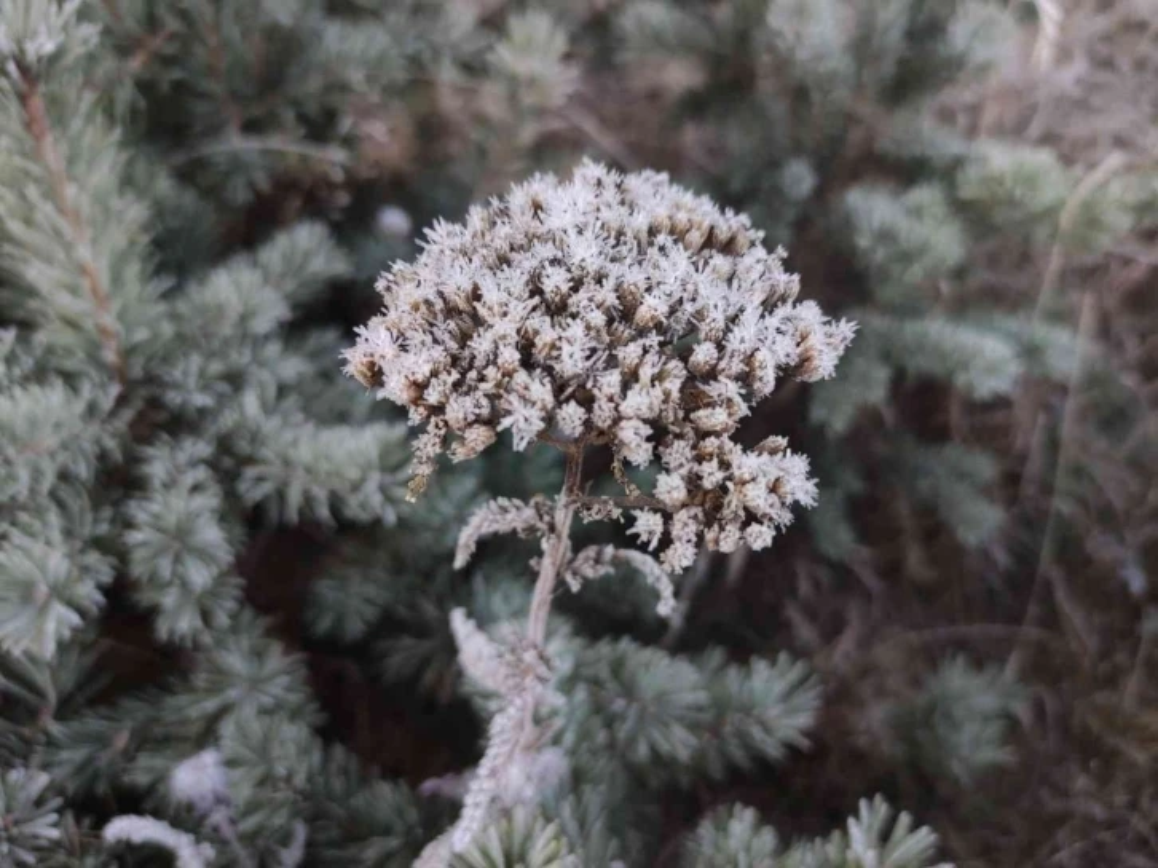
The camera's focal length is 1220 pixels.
### Distance of the thin twig @ 1058,481 from the lens? Answer in a sentence.
I'd say 27.8 centimeters.

### How far away does the brown twig @ 70,219 sit from the point where this was shot? Tell me briefly.
Around 18.8 centimeters.

### Which one is closer to the lens, the spot at 134,645 or the spot at 882,678, in this image? Answer in a sentence.
That's the spot at 134,645.

### How far is the spot at 315,77 from me, looking through this camera? Answer in a sentence.
I'd estimate 23.7 centimeters.

### Range to the spot at 31,639? Tell me briefly.
Approximately 16.8 centimeters.

